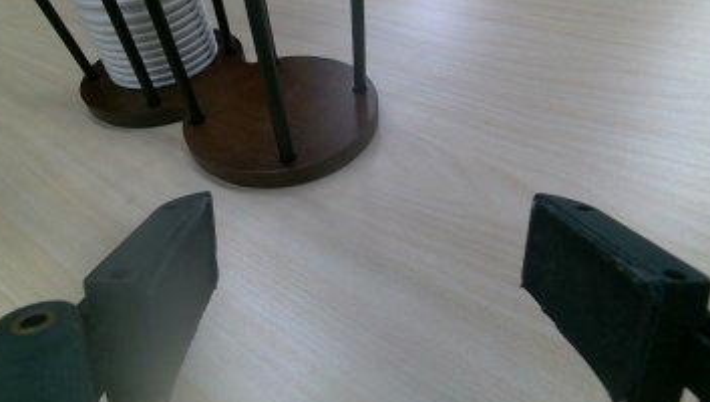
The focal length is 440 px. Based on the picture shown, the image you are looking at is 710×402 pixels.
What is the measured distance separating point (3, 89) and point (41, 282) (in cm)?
20.3

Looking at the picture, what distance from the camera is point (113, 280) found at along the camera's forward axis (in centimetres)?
6.2

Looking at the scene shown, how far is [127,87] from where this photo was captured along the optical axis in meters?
0.26

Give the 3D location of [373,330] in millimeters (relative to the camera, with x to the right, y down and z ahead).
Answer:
(6, 46, 158)

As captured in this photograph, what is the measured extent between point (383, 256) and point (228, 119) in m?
0.12

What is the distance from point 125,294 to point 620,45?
31.3 cm

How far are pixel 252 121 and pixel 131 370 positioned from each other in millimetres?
180

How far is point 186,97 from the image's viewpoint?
0.22 metres

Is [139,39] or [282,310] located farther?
[139,39]

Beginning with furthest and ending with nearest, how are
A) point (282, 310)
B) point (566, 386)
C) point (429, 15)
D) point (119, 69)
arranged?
point (429, 15) → point (119, 69) → point (282, 310) → point (566, 386)

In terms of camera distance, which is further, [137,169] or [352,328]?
[137,169]

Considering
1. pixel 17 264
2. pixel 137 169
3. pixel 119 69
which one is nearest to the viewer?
pixel 17 264

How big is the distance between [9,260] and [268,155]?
0.13 meters

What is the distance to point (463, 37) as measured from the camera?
29.8 centimetres

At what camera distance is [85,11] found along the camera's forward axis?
0.743 ft

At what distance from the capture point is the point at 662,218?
0.18m

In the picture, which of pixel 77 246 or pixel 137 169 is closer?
pixel 77 246

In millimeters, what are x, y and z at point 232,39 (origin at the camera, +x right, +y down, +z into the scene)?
(-83, -110, 289)

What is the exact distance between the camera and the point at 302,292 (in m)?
0.17

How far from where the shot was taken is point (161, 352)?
2.66 inches

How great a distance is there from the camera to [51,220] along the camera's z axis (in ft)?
0.67

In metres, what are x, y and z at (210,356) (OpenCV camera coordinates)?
(-0.052, 0.056, 0.154)

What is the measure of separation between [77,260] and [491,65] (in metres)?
0.25
